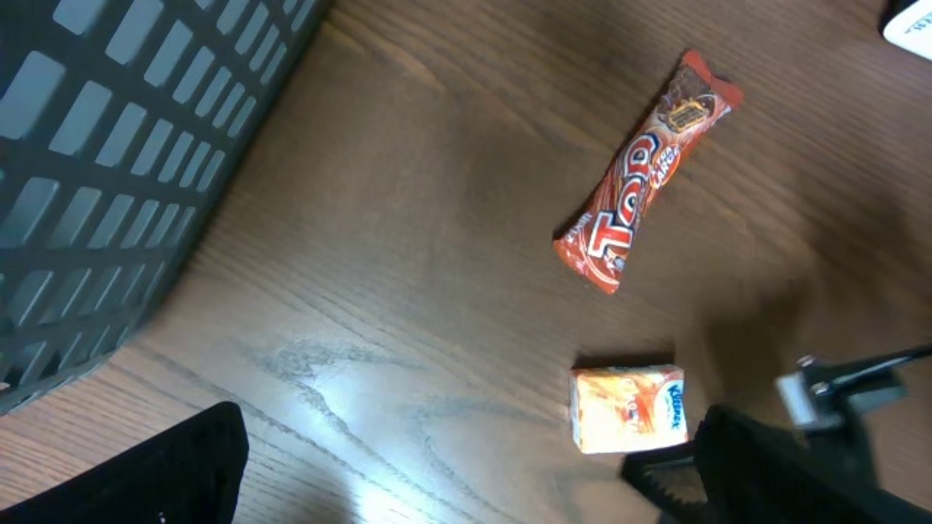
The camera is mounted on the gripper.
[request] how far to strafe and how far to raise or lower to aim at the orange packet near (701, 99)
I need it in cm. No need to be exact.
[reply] 16 cm right, 3 cm up.
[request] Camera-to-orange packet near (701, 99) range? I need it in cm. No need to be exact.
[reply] 33 cm.
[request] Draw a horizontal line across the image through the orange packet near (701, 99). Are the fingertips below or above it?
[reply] Below.
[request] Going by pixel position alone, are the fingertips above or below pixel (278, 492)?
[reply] Above.
